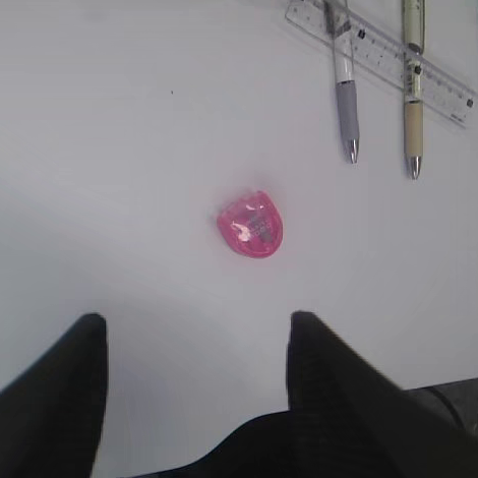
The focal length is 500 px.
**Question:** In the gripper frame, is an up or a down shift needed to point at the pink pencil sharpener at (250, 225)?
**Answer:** down

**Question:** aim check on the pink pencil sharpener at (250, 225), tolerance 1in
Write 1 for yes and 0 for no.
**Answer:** 0

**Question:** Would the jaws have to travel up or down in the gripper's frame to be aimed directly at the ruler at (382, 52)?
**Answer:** up

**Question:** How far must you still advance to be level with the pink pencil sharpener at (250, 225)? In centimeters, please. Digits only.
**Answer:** 19.5

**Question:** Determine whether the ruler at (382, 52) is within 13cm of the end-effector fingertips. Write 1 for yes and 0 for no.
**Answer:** 0

